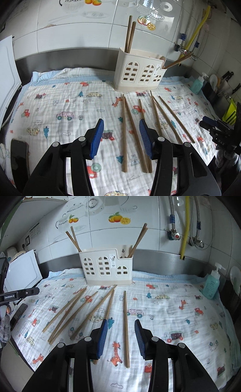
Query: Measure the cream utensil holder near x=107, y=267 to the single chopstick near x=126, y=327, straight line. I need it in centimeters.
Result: 20.6 cm
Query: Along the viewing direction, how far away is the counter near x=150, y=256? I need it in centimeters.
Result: 37.3 cm
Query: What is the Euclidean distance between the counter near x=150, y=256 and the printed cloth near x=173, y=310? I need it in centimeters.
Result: 26.4 cm
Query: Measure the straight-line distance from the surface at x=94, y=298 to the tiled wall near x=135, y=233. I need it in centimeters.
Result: 33.2 cm
